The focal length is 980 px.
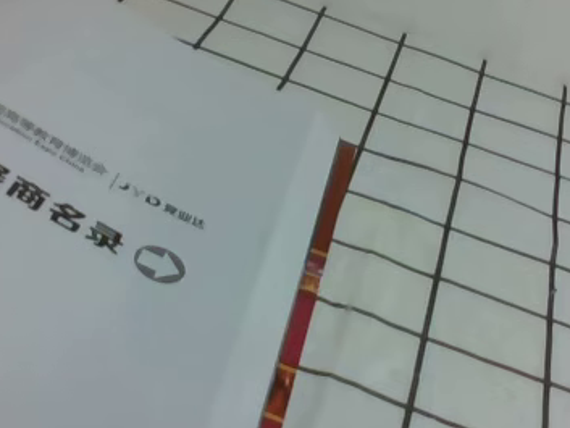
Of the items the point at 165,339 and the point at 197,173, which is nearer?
the point at 165,339

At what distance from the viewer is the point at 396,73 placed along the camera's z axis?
0.53 meters

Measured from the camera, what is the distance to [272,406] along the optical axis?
0.31 m

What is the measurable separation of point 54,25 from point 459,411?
24.6cm

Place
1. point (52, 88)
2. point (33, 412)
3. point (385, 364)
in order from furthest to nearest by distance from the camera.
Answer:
point (52, 88)
point (385, 364)
point (33, 412)

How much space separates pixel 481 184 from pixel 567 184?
0.165ft

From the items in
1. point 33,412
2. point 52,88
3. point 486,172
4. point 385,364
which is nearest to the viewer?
point 33,412

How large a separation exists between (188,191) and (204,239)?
27 millimetres

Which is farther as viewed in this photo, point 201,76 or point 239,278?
point 201,76

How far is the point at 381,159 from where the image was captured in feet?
1.50

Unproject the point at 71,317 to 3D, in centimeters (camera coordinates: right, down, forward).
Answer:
(-6.7, 3.2, 30.6)

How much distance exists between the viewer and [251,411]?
0.979 feet

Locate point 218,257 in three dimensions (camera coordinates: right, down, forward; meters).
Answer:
(-0.024, 0.016, 0.353)

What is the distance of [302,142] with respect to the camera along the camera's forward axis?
437 millimetres

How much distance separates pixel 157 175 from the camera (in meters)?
0.38

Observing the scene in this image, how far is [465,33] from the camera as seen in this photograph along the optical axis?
0.56 meters

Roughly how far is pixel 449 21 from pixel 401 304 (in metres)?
0.23

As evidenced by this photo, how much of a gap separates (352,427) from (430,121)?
0.725 ft

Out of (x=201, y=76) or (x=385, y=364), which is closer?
(x=385, y=364)

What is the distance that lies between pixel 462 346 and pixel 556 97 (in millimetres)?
235

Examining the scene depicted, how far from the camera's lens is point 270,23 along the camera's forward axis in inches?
21.06

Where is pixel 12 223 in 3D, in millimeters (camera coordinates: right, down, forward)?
(-92, 3, 331)

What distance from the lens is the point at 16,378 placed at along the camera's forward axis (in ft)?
0.92
